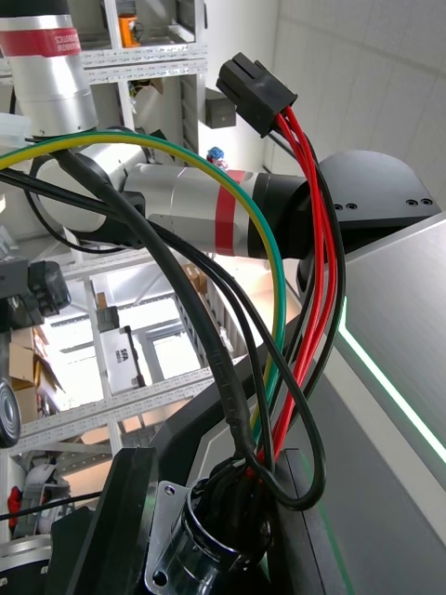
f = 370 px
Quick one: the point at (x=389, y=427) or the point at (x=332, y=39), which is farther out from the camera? the point at (x=332, y=39)
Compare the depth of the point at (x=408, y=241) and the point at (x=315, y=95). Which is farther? the point at (x=315, y=95)
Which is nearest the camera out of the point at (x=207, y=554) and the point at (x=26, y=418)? the point at (x=207, y=554)
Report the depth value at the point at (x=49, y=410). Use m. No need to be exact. 2.8 metres
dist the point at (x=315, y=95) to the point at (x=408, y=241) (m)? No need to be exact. 2.7 metres
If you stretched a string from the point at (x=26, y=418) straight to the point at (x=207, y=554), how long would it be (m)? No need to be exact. 2.9 metres
